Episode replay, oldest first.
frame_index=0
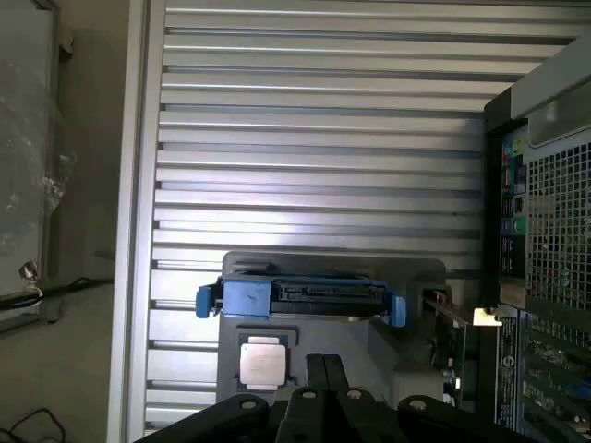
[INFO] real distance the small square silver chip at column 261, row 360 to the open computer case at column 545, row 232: 25.8 cm.
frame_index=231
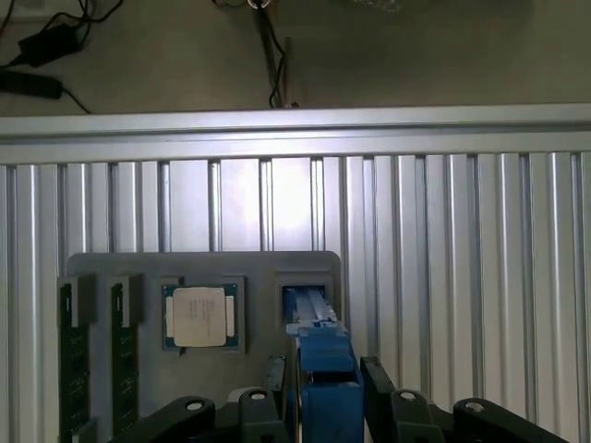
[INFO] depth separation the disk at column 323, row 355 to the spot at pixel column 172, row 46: 102.3 cm.
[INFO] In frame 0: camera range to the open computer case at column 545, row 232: 27.7 cm.
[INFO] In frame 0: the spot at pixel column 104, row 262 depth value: 120.5 cm.
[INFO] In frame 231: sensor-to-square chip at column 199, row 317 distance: 25.4 cm.
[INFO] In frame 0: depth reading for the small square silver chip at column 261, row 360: 33.2 cm.
